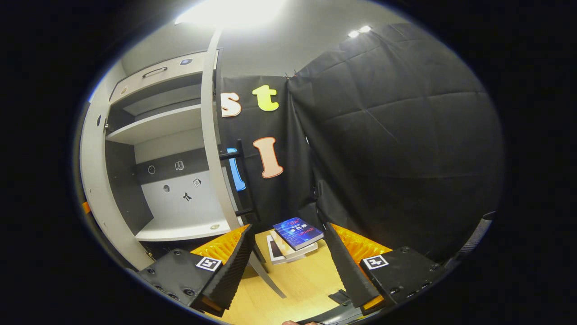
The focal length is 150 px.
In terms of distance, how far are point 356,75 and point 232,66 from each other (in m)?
1.043

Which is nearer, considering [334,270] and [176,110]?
[176,110]

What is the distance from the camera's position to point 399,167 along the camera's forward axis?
0.504m

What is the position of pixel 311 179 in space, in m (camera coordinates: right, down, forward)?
(0.164, 0.118, 1.072)

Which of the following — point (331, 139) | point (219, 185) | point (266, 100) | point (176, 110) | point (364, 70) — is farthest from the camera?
point (266, 100)

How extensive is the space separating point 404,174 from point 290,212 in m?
0.857

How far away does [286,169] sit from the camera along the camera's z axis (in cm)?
106.5

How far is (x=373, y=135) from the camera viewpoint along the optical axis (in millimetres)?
580

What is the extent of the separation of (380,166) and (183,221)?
38.64 inches

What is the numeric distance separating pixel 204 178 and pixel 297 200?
0.711 m

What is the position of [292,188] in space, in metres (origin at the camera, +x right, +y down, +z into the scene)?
(0.020, 0.195, 1.070)

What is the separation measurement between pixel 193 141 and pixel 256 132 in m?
0.491

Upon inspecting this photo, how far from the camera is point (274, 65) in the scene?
41.70 inches

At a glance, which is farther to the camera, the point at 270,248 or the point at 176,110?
the point at 270,248

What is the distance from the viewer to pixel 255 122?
962mm

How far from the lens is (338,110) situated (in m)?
0.720

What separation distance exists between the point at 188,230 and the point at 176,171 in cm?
29.8

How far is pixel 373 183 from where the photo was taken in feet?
2.157

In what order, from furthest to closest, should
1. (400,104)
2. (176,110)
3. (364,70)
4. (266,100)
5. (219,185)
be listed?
1. (266,100)
2. (364,70)
3. (400,104)
4. (176,110)
5. (219,185)

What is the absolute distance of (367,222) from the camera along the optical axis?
2.404ft

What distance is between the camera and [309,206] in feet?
3.524

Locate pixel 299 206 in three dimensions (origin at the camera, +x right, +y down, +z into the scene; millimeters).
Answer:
(77, 359, 1070)

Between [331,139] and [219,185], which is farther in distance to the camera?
[331,139]
